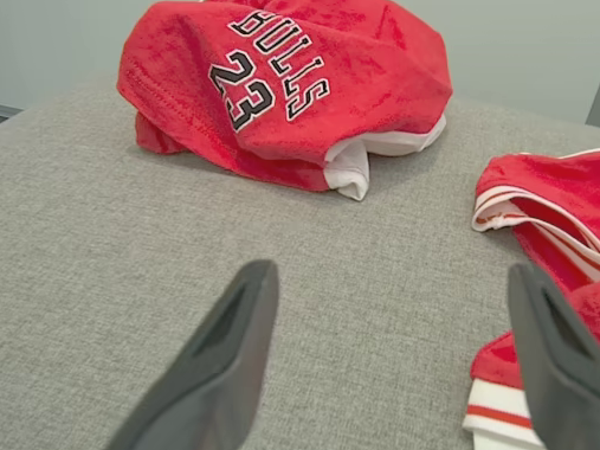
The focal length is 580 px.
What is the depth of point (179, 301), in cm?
24.1
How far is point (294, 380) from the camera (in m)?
0.217
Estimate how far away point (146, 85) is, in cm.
30.0
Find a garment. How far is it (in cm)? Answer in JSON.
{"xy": [283, 77], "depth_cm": 29.6}
